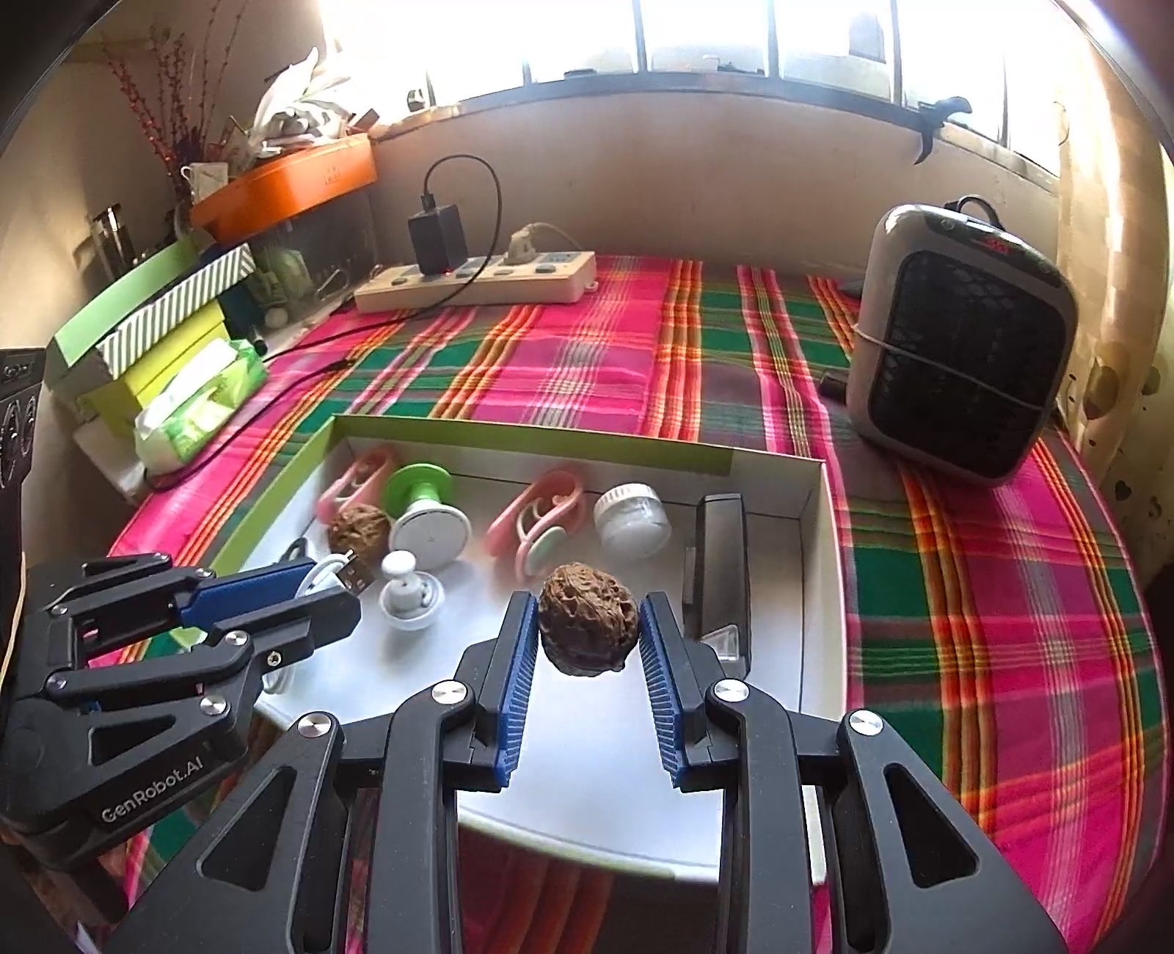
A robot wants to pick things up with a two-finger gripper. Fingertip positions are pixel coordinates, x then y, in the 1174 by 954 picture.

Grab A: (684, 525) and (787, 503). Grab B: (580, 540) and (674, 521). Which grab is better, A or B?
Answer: B

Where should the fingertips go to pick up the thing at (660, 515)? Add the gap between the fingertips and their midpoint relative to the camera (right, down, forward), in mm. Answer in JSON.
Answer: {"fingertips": [[572, 545], [683, 522]], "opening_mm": 46, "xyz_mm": [18, 17, 180]}

